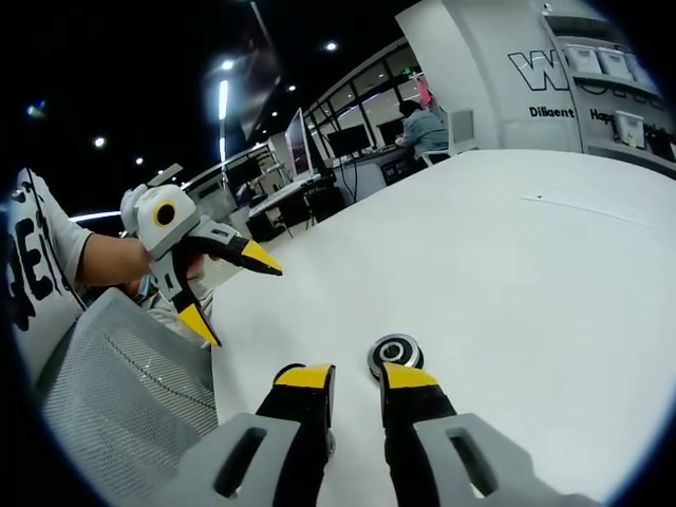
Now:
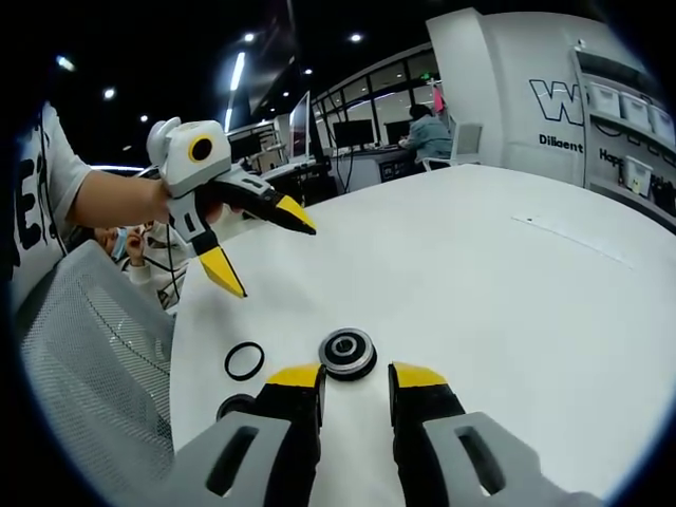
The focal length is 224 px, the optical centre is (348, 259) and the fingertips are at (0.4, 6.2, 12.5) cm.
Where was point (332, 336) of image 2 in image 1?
[378, 343]
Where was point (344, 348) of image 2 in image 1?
[392, 353]
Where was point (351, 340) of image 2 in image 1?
[397, 345]
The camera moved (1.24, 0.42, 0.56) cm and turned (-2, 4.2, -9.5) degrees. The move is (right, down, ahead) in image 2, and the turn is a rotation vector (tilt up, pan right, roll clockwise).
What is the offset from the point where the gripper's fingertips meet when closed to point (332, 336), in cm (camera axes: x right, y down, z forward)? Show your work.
Match in image 1: (378, 343)
Lens distortion: too large to triangulate
Estimated depth ≈ 17.1 cm
Right of the camera ≈ -1.3 cm
Down from the camera ≈ 6.1 cm
From the fingertips = (right, down, depth) - fingertips = (-1.3, 6.1, 17.1) - (0.4, 6.2, 12.5) = (-1.7, -0.1, 4.6) cm
Would closing now pinch that exact spot? no
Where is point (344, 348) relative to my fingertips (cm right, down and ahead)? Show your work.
Match in image 1: (392, 353)
Lens distortion: too large to triangulate
Estimated depth ≈ 15.8 cm
Right of the camera ≈ -0.3 cm
Down from the camera ≈ 6.6 cm
From the fingertips = (right, down, depth) - fingertips = (-0.3, 6.6, 15.8) - (0.4, 6.2, 12.5) = (-0.7, 0.4, 3.3) cm
Would closing now pinch that exact spot? no
